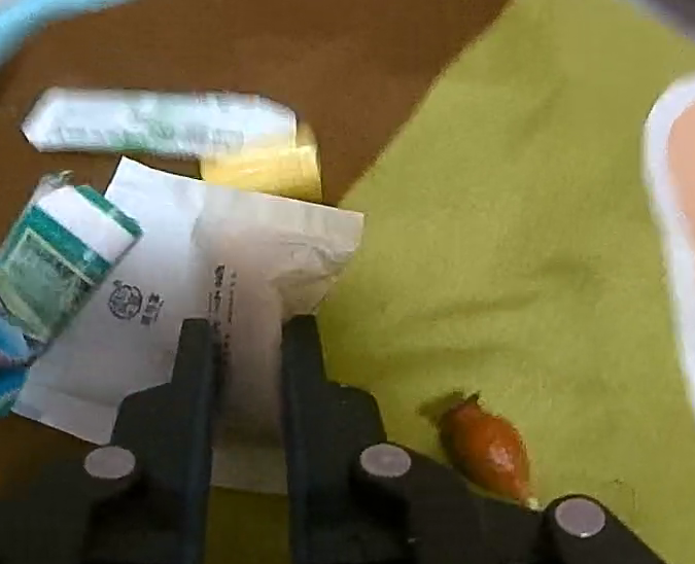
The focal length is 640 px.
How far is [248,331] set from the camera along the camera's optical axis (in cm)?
11.2

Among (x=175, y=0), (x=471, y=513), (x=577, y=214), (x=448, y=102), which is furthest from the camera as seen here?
(x=175, y=0)

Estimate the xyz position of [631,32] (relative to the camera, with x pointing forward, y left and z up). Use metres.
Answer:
(0.188, -0.100, 0.079)

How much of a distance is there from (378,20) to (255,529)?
0.526ft

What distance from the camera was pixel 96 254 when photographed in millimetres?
123

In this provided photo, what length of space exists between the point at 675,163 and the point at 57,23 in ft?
0.73

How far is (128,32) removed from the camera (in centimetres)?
20.4

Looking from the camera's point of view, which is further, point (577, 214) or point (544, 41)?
point (544, 41)

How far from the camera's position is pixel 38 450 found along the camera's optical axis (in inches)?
4.34

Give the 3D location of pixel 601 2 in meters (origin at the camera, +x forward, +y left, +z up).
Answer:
(0.200, -0.096, 0.095)

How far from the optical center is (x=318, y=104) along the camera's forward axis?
0.17 meters

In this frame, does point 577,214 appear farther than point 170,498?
Yes

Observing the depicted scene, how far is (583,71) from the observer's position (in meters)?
0.17

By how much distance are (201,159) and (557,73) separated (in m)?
0.10

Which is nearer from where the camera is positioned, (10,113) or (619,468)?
(619,468)

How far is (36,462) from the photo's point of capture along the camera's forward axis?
0.356ft

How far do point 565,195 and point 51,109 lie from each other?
0.15 m

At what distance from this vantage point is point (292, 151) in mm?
152

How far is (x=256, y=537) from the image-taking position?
104mm

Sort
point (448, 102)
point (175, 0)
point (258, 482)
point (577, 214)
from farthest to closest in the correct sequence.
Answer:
point (175, 0), point (448, 102), point (577, 214), point (258, 482)

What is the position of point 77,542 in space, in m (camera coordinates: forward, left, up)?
(0.062, 0.029, -0.030)

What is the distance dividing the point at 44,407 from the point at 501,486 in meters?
0.09

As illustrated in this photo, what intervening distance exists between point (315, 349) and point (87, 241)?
55mm
